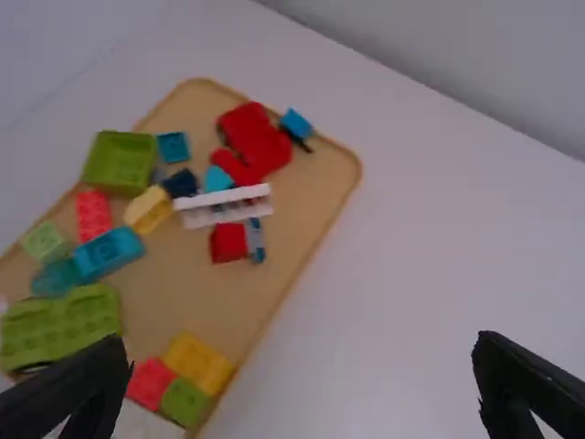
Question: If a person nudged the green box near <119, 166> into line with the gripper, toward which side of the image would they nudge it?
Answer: Right

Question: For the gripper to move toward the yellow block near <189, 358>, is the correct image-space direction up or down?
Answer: Down

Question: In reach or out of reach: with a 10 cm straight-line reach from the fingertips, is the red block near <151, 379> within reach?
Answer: No

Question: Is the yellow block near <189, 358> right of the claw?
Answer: No

